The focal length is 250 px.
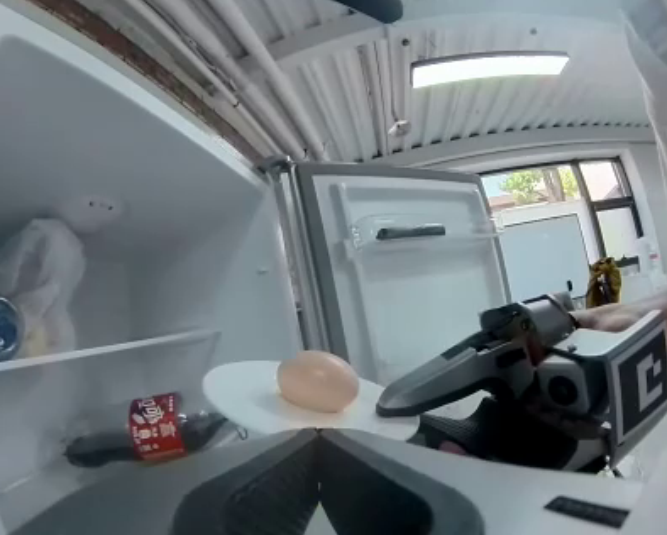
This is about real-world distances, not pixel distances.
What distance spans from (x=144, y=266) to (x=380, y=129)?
2.761 meters

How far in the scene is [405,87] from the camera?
1999 millimetres

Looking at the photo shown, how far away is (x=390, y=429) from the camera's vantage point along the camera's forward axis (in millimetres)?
138

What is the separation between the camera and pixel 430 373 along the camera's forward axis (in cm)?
15.4

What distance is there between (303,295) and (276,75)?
60.80 inches

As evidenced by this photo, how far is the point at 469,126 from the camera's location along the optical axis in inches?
110.85

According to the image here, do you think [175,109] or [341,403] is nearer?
[341,403]

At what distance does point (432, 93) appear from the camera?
2.202 metres

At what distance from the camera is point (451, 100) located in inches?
91.46

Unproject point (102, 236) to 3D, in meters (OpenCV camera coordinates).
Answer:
(-0.411, -0.070, 0.365)

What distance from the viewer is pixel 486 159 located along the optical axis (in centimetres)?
298.5

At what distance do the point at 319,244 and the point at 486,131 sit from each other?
370.8 centimetres

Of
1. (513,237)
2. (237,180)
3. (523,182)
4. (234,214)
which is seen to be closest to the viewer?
(237,180)

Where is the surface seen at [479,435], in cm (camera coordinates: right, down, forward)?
(9.3, 10.2, 12.7)

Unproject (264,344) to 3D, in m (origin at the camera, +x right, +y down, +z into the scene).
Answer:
(-0.120, 0.134, 0.423)

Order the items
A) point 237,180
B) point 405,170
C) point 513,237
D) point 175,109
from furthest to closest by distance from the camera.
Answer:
point 513,237 → point 405,170 → point 237,180 → point 175,109

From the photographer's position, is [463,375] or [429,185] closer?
[463,375]

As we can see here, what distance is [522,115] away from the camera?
8.740ft

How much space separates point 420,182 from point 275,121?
159.3 centimetres

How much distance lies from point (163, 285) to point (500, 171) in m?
3.942

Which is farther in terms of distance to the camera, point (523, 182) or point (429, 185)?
point (523, 182)

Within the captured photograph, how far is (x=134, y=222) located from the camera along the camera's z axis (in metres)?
0.372

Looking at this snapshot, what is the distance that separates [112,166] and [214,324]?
315 mm
